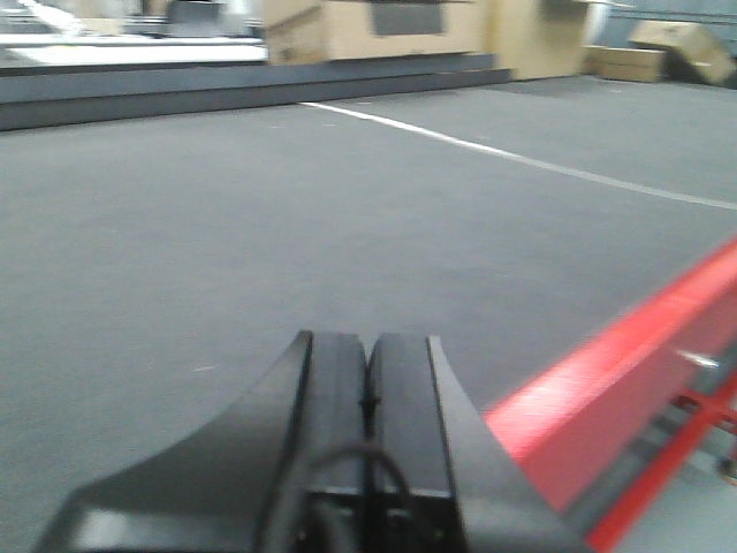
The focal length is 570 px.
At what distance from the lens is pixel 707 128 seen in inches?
44.50

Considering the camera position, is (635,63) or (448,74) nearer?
(448,74)

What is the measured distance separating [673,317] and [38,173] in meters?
0.710

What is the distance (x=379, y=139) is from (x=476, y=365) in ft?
2.043

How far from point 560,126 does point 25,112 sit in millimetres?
925

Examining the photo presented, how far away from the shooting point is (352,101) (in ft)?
3.944

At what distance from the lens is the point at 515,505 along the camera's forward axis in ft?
0.234

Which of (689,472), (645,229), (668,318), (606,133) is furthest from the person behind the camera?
(689,472)

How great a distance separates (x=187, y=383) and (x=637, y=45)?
196.5 centimetres

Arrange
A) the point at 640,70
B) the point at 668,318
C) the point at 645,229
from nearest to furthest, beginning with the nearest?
the point at 668,318 → the point at 645,229 → the point at 640,70

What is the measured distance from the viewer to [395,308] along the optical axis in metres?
0.429

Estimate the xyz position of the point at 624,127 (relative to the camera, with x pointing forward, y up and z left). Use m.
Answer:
(1.098, 0.230, -0.507)

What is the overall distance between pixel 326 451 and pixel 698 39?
2010mm

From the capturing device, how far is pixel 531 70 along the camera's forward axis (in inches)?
66.81

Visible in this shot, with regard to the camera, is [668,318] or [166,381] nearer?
[166,381]

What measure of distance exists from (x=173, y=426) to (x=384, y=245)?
11.11 inches

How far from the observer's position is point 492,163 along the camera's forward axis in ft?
2.714

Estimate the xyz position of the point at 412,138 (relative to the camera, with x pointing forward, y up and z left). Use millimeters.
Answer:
(950, 182, -89)

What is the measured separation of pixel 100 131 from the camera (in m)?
0.928

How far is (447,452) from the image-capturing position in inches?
3.31

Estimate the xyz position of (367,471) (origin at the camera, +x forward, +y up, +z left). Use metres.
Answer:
(0.081, -0.032, -0.001)

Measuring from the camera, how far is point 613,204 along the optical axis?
67.3 centimetres

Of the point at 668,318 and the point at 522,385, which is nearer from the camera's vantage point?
the point at 522,385
